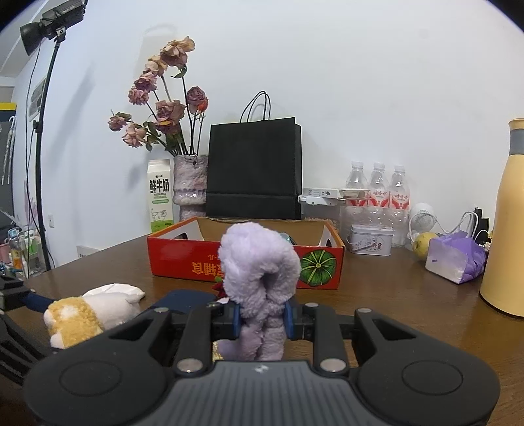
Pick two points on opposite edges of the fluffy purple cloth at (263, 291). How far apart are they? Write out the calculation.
Actual span ≈ 3.4 cm
Endpoints: (225, 291), (295, 291)
Apparent span = 295 − 225 = 70 px
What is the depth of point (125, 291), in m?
0.311
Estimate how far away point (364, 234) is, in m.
0.538
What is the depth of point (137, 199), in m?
0.893
